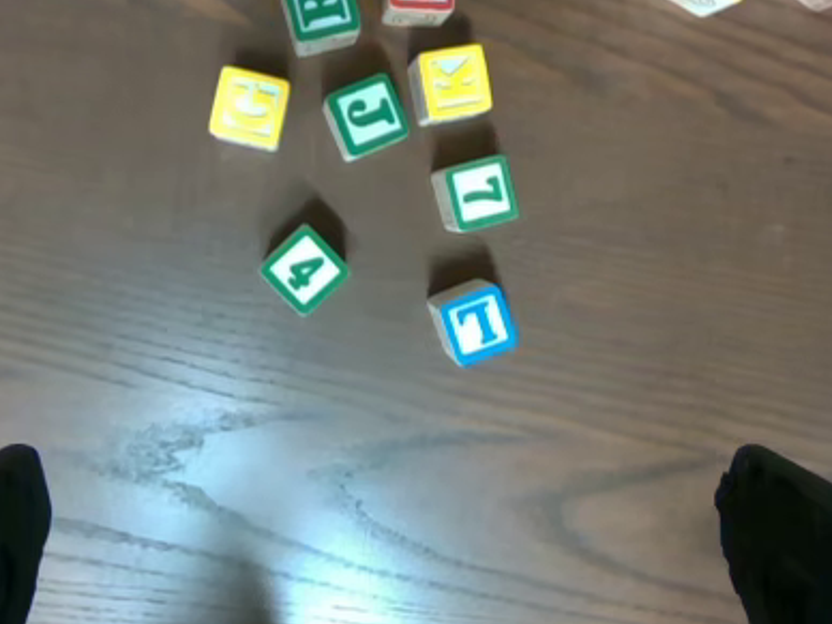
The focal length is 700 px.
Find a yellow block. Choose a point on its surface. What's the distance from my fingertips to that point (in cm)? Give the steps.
Where the fingertips would meet: at (371, 487), depth: about 9.5 cm
Yellow block: at (247, 110), depth: about 30.4 cm
Ahead = object depth - fingertip depth = 30.4 - 9.5 = 20.9 cm
Right of the fingertips: about -5.6 cm
Down from the fingertips: about -9.1 cm
Straight-line distance = sqrt(ahead^2 + right^2 + down^2) = sqrt(20.9^2 + (-5.6)^2 + (-9.1)^2) = 23.5 cm
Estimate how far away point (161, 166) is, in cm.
33.0
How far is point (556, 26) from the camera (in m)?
0.35
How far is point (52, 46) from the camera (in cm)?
32.1
